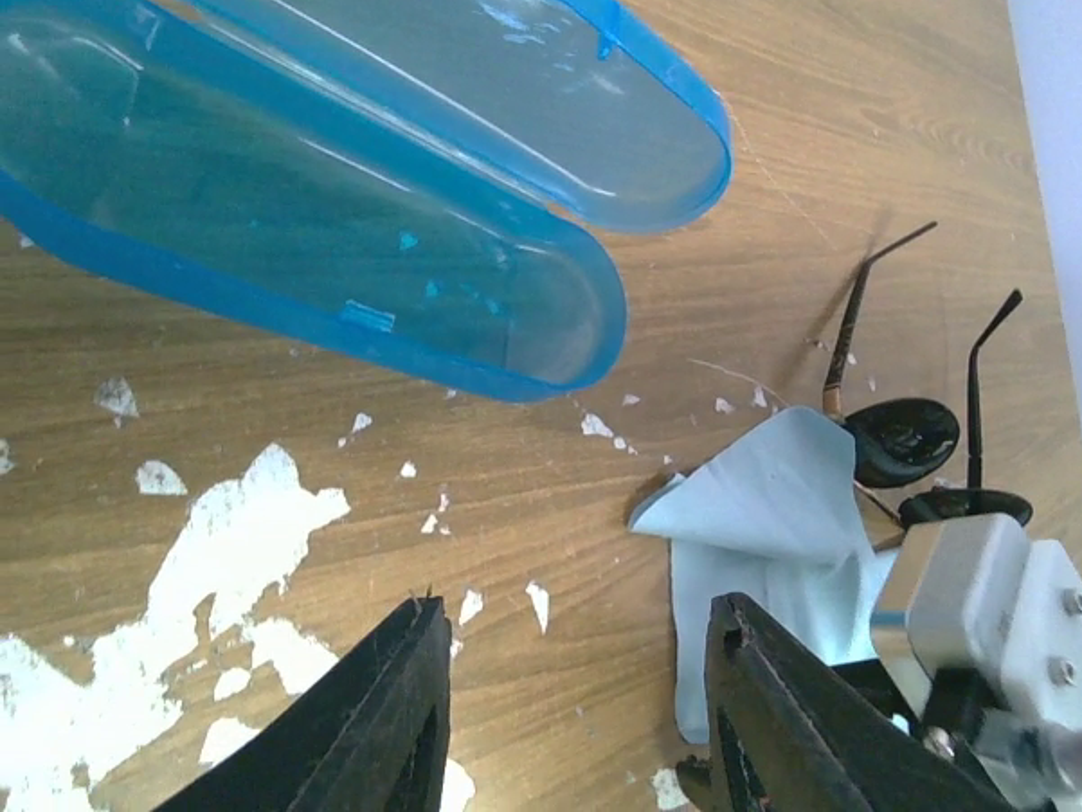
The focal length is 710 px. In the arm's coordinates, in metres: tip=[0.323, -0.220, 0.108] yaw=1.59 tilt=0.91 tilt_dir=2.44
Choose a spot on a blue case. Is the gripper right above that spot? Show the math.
Blue case: pixel (308, 184)
Going straight down, the gripper lands at: (316, 594)
Error right in the picture ≈ -0.009 m
Error up in the picture ≈ 0.102 m
Picture right, in the arm's axes = (cos(yaw), sin(yaw)) = (cos(1.59), sin(1.59)) = (-0.019, 1.000)
Picture up, in the arm's axes = (-sin(yaw), cos(yaw)) = (-1.000, -0.019)
Move = error right × picture right + error up × picture up = -0.009 × (-0.019, 1.000) + 0.102 × (-1.000, -0.019) = (-0.102, -0.011) m
New position = tip + move = (0.323, -0.220) + (-0.102, -0.011) = (0.221, -0.231) m
Distance to move = √((-0.102)² + (-0.011)²) = 0.103 m
Lined up (within 0.02 m)? 0.103 ≥ 0.02, so no
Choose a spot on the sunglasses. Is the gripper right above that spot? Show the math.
Sunglasses: pixel (904, 436)
Going straight down, the gripper lands at: (316, 594)
Error right in the picture ≈ 0.232 m
Error up in the picture ≈ 0.050 m
Picture right, in the arm's axes = (cos(yaw), sin(yaw)) = (cos(1.59), sin(1.59)) = (-0.019, 1.000)
Picture up, in the arm's axes = (-sin(yaw), cos(yaw)) = (-1.000, -0.019)
Move = error right × picture right + error up × picture up = 0.232 × (-0.019, 1.000) + 0.050 × (-1.000, -0.019) = (-0.054, 0.231) m
New position = tip + move = (0.323, -0.220) + (-0.054, 0.231) = (0.269, 0.011) m
Distance to move = √((-0.054)² + 0.231²) = 0.237 m
Lined up (within 0.02 m)? 0.237 ≥ 0.02, so no
